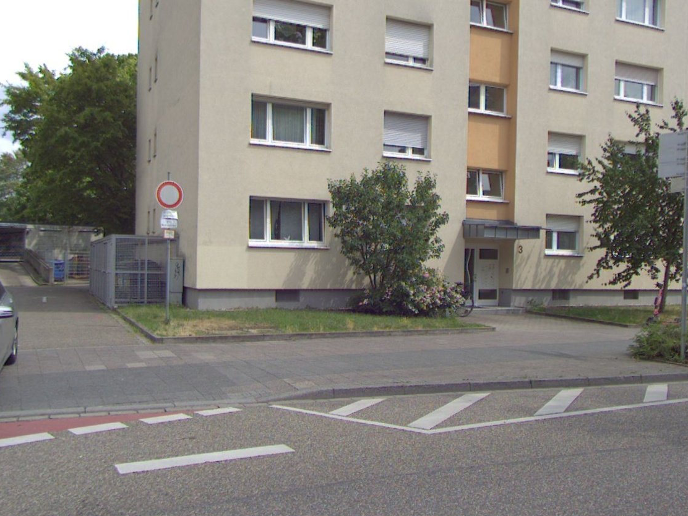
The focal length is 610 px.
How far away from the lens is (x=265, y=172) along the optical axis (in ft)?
56.2

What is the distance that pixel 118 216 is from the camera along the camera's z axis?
1121 inches

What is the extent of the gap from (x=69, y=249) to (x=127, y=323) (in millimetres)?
32178

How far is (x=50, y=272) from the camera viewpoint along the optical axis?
35229 mm

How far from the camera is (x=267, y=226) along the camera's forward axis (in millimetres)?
17578

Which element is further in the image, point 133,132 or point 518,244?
point 133,132

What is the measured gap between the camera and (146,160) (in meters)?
23.6

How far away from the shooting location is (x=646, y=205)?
18039 millimetres

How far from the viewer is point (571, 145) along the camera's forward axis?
74.0 ft

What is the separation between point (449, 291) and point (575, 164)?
922 centimetres

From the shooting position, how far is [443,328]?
13761 millimetres

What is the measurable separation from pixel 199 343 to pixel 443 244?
11266 millimetres

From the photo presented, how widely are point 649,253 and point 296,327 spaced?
12.6m

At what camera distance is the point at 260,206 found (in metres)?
17.3

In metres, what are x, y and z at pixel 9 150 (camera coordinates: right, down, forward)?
(-38.84, -12.03, 67.79)

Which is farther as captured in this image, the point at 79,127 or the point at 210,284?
the point at 79,127

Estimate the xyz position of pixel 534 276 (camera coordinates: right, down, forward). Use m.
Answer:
(6.50, 0.63, 21.63)

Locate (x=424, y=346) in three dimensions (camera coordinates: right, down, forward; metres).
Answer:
(1.40, 1.50, 10.86)

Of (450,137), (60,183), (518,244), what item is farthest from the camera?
(60,183)

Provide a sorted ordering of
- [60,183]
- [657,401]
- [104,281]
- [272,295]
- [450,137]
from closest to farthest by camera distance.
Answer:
[657,401]
[272,295]
[104,281]
[450,137]
[60,183]

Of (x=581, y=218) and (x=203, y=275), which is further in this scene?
(x=581, y=218)

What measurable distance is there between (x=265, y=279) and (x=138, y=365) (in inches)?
350

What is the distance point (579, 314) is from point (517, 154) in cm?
564
